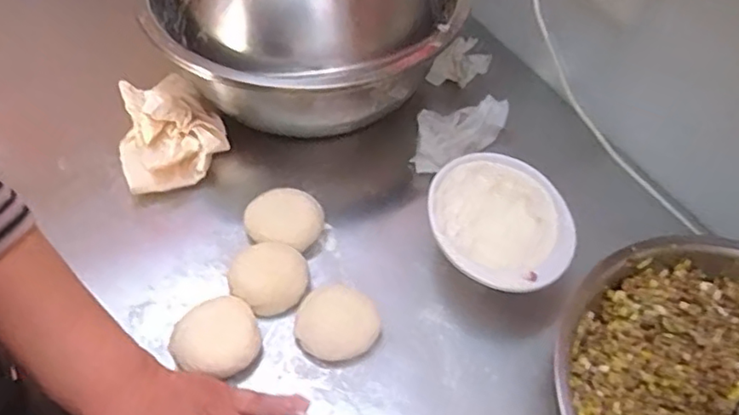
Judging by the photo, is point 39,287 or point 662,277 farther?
point 662,277

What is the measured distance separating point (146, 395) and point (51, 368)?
0.06 m

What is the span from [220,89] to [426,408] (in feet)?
1.12

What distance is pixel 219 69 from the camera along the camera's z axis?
0.52 m

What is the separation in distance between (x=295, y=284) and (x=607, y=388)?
10.00 inches

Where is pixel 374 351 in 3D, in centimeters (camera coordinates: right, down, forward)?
(0.4, 11.8, 49.8)

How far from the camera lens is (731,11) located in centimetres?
45.6

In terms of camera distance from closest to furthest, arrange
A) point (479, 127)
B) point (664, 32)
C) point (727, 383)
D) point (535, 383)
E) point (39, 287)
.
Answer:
point (39, 287), point (727, 383), point (535, 383), point (664, 32), point (479, 127)

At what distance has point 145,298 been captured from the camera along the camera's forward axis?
1.706 ft

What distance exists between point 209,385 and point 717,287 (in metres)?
0.41

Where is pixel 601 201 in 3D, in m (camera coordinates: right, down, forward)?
(0.230, -0.006, 0.603)

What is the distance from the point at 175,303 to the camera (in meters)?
0.52

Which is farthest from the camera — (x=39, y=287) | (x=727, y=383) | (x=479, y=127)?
(x=479, y=127)

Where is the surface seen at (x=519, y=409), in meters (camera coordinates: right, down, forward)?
(0.116, 0.157, 0.470)

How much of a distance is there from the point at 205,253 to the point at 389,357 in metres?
0.19

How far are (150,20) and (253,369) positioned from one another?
32.8 centimetres

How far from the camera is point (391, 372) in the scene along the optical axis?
1.620ft

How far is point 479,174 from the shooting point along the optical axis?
1.811 feet

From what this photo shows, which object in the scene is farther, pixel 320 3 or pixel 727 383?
pixel 320 3

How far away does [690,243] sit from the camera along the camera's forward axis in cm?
48.7

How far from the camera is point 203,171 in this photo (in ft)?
1.92

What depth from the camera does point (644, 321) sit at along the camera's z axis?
48.0 cm

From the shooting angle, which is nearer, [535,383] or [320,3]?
[535,383]
